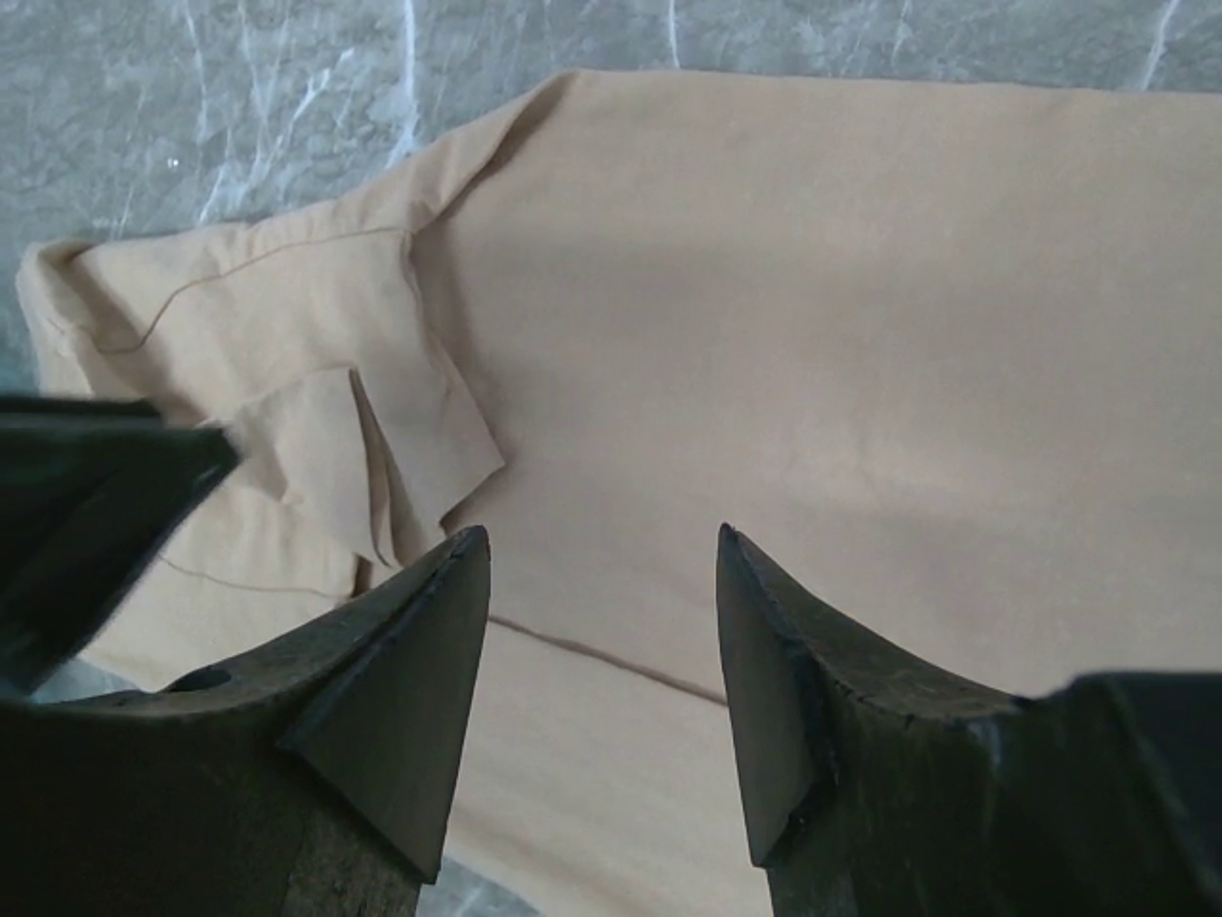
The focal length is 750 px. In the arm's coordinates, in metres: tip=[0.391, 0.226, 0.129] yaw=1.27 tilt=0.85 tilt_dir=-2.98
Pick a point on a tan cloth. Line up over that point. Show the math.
Tan cloth: at (884, 325)
Going straight down, the gripper lands at: (769, 468)
Error right in the image ≈ 0.035 m
Error up in the image ≈ 0.046 m
Image right, in the arm's axes = (cos(yaw), sin(yaw)) = (cos(1.27), sin(1.27)) = (0.296, 0.955)
Image up, in the arm's axes = (-sin(yaw), cos(yaw)) = (-0.955, 0.296)
Move = error right × image right + error up × image up = 0.035 × (0.296, 0.955) + 0.046 × (-0.955, 0.296) = (-0.034, 0.047) m
New position = tip + move = (0.391, 0.226) + (-0.034, 0.047) = (0.357, 0.273) m
Length of the move = √((-0.034)² + 0.047²) = 0.058 m
Lined up to begin with (within 0.02 m)? 0.058 ≥ 0.02, so no
